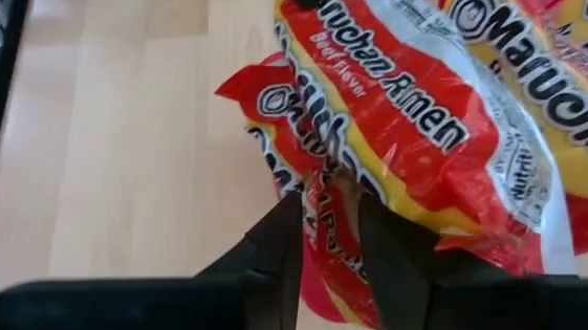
Q: How far across, left or right, is the red Maruchan packet @ (572, 90) from the jaws in centimeters? Tell me briefly.
A: It comes to 8.9 centimeters to the right.
Q: Please report the up or down distance, in the wrist camera image, between the gripper's pointing line and the red Maruchan packet @ (572, 90). Measure in centimeters. Tell me briefly.
A: Roughly 3.4 centimeters up.
Q: In the direction the gripper is pointing, how far off is the red Maruchan packet @ (572, 90) in centimeters? Tell me briefly.
A: Still 3.1 centimeters.
